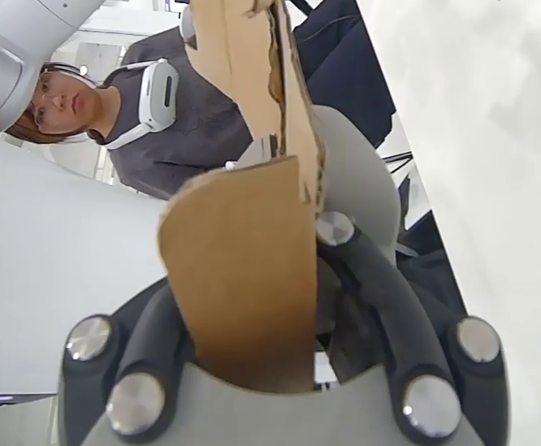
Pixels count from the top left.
| pixel (16, 96) distance from viewpoint | 493 millimeters |
| range to pixel (72, 80) | 816 millimeters |
| depth margin pixel (335, 344) over pixel (401, 410) | 35 millimeters |
| pixel (370, 1) depth estimate | 458 millimeters |
| pixel (39, 127) distance to camera | 804 millimeters |
| camera depth of pixel (38, 308) | 369 millimeters |
| d(pixel (38, 308), pixel (401, 410)) | 382 millimeters |
